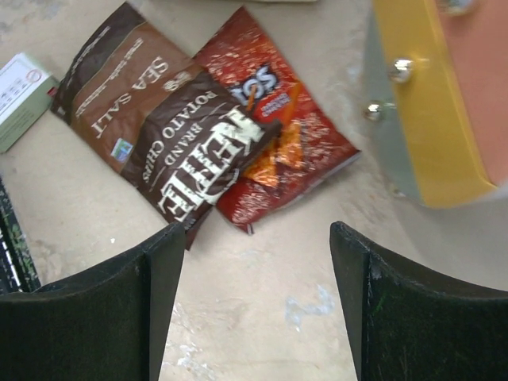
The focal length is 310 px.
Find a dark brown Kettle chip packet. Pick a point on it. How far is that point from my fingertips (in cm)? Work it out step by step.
Where the fingertips would meet: pixel (256, 227), depth ≈ 15.0 cm
Dark brown Kettle chip packet: pixel (171, 131), depth ≈ 33.9 cm
Forward = object depth - fingertip depth = 33.9 - 15.0 = 18.9 cm
Right of the fingertips ≈ -9.4 cm
Down from the fingertips ≈ -8.5 cm
Straight-line distance = sqrt(forward^2 + right^2 + down^2) = sqrt(18.9^2 + (-9.4)^2 + (-8.5)^2) = 22.8 cm
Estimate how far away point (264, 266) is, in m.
0.358
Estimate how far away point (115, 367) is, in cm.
8.1
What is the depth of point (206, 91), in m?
0.352
